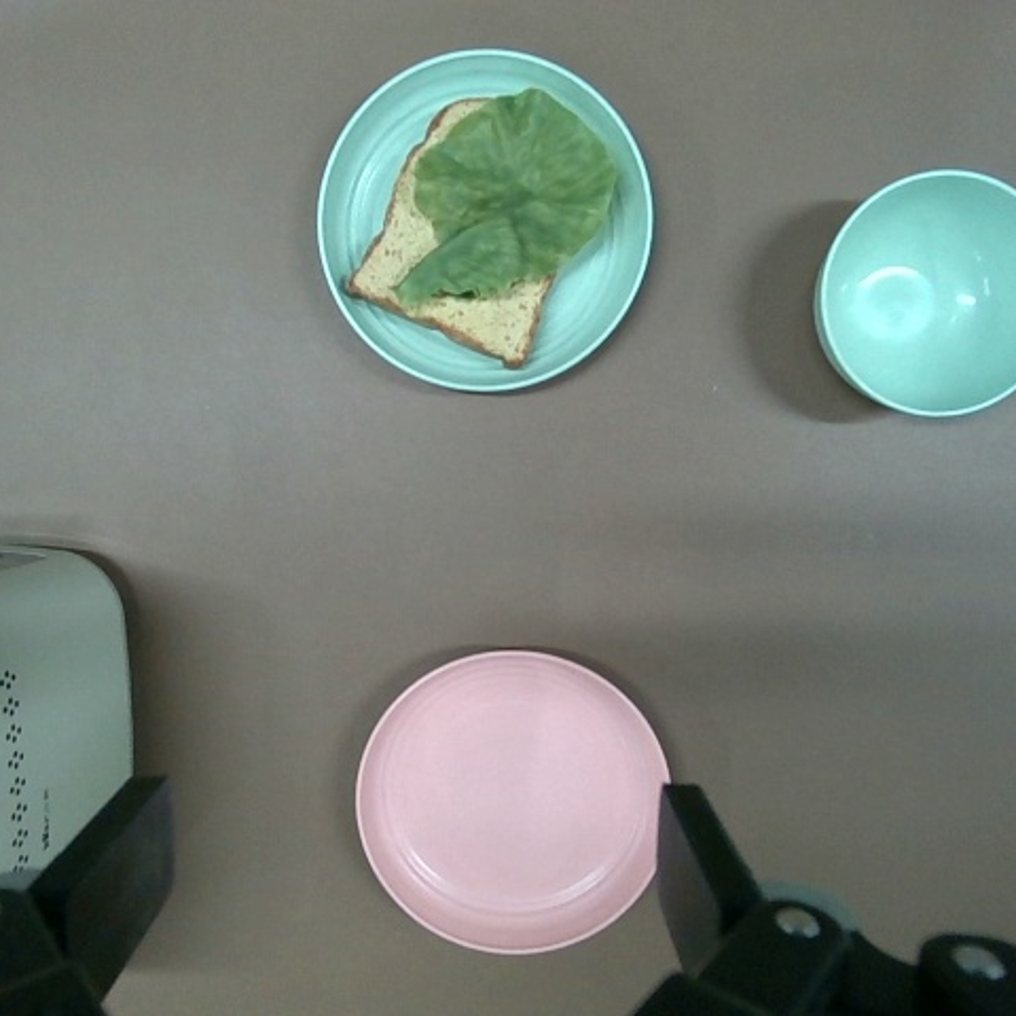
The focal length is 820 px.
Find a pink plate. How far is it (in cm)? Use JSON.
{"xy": [513, 796], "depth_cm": 53.9}
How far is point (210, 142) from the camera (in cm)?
50.9
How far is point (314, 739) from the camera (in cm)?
54.1
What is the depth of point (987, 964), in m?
0.096
